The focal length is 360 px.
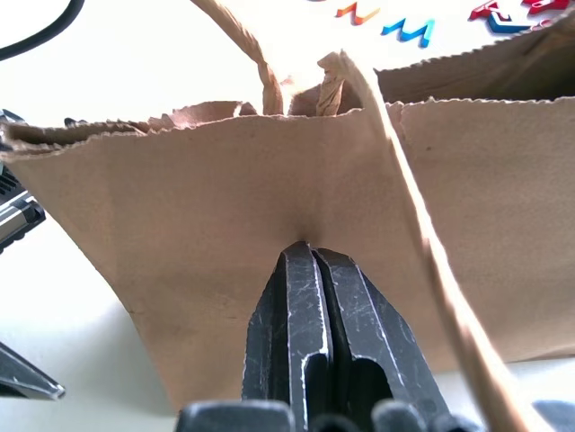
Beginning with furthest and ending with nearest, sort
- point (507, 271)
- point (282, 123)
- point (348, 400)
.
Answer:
1. point (507, 271)
2. point (282, 123)
3. point (348, 400)

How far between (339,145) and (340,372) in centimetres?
5.2

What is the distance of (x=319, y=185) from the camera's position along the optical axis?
0.09m

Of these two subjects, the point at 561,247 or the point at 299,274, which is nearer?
the point at 299,274

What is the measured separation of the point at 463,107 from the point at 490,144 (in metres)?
0.01

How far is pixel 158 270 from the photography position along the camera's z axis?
0.11 metres

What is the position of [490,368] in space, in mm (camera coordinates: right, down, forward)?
(42, 31, 71)

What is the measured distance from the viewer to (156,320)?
12.7 centimetres

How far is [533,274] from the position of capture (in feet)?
0.40

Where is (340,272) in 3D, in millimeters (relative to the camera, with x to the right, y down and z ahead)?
(13, 12, 77)

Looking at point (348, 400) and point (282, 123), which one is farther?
point (282, 123)

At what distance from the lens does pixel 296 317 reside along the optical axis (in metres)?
0.06

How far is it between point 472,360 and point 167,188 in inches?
3.28

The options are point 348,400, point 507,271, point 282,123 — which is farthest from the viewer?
point 507,271

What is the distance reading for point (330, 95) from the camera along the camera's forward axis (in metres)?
0.10

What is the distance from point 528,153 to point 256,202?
0.240ft

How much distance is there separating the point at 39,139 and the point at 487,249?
5.32 inches

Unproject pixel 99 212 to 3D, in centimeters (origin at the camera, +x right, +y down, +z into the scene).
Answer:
(-5.2, -0.1, 9.9)

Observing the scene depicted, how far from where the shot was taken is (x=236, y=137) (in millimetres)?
87

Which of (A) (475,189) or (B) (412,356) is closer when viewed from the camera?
(B) (412,356)

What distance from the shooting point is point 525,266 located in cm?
11.9

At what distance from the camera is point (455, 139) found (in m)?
0.09
